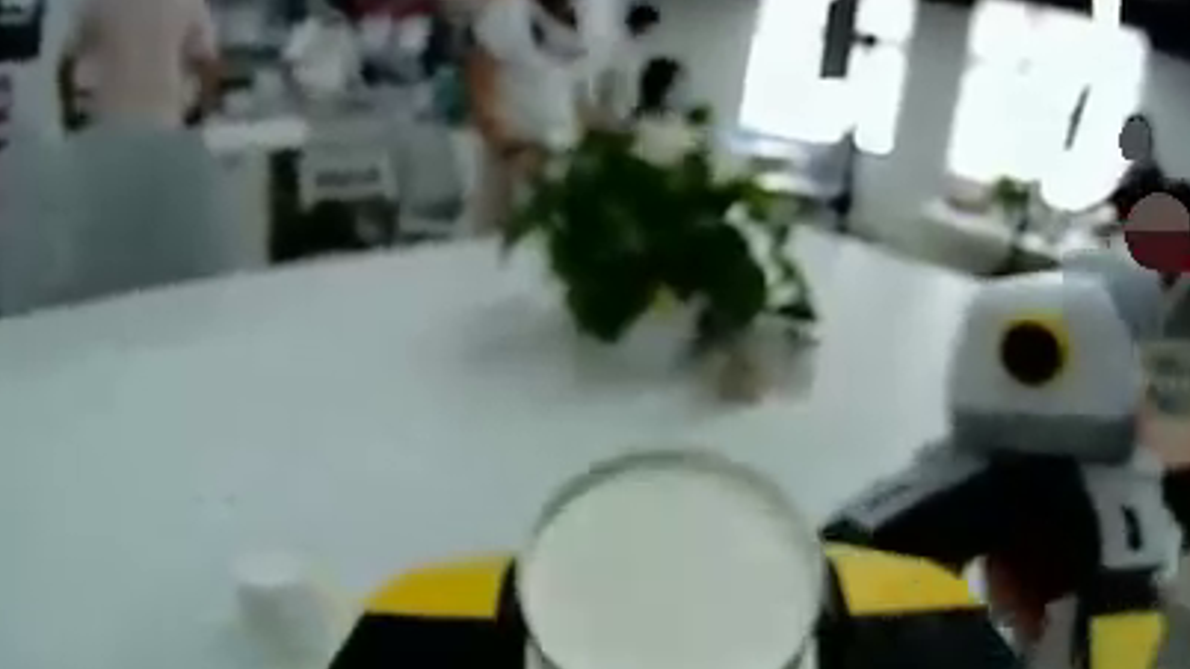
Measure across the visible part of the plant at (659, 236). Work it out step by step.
Physical size ~ 30.8 cm
Edge pixels: (552, 265), (781, 204)
Size in pixels = sqrt((781 - 552)**2 + (265 - 204)**2) = 237 px
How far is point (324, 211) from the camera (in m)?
2.596
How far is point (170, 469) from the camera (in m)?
0.462
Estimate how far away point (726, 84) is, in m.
5.615
